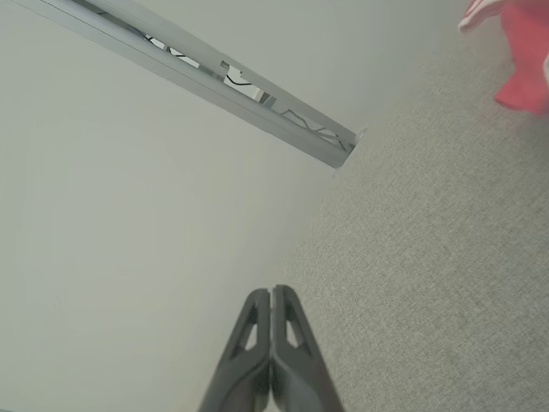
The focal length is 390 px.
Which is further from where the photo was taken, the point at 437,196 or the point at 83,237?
the point at 83,237

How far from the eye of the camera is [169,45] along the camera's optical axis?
2.087 feet

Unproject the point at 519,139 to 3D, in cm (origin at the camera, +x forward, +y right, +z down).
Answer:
(21.1, 12.9, -3.5)

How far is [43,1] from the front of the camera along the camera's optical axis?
59.7 cm

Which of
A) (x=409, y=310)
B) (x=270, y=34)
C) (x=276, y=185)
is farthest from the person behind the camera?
(x=276, y=185)

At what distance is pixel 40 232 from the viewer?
0.758 m

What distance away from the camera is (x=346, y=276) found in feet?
0.970

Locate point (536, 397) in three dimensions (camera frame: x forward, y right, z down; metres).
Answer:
(0.142, 0.104, 0.075)

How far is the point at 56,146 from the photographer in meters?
0.688

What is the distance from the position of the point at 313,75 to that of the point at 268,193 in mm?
219

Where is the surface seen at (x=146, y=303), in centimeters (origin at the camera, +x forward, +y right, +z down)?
(84.5, -29.3, 22.0)

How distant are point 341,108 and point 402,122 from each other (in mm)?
367

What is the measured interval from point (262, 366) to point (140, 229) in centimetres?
73.9

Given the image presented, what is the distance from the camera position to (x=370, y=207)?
1.031ft

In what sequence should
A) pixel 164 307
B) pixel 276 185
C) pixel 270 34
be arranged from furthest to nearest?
pixel 164 307, pixel 276 185, pixel 270 34

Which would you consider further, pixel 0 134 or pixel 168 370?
pixel 168 370

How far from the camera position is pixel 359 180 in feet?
1.197

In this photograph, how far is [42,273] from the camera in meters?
0.798

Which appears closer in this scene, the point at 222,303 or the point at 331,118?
the point at 331,118

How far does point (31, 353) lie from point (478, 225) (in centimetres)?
105.1

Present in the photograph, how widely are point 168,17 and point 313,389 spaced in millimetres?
656

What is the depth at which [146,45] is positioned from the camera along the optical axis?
633mm

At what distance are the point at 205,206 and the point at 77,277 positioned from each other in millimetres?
334
